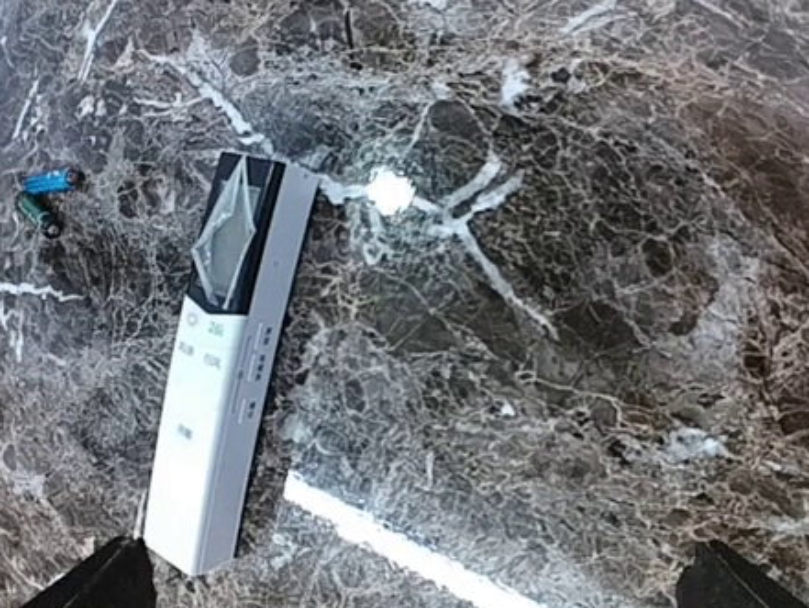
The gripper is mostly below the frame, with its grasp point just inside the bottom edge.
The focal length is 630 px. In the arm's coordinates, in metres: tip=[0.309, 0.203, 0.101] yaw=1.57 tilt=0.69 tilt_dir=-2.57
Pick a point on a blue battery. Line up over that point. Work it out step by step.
Blue battery: at (57, 180)
Spot straight below the gripper: (545, 476)
Gap right in the image ≈ -0.234 m
Gap up in the image ≈ 0.116 m
Image right, in the arm's axes = (cos(yaw), sin(yaw)) = (cos(1.57), sin(1.57)) = (0.001, 1.000)
Image up, in the arm's axes = (-sin(yaw), cos(yaw)) = (-1.000, 0.001)
Move = gap right · image right + gap up · image up = -0.234 · (0.001, 1.000) + 0.116 · (-1.000, 0.001) = (-0.116, -0.234) m
Goal = tip + move = (0.309, 0.203) + (-0.116, -0.234) = (0.193, -0.031) m
Distance to move = √((-0.116)² + (-0.234)²) = 0.261 m
Lined up to begin with (within 0.02 m)? 0.261 ≥ 0.02, so no
